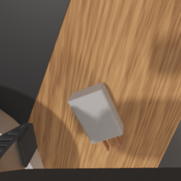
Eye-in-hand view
### Where does the charger sit, left or right, with respect to the gripper?
left

### Does the TCP fall short of the charger after 0.02 metres along its heading? Answer yes or no.
yes

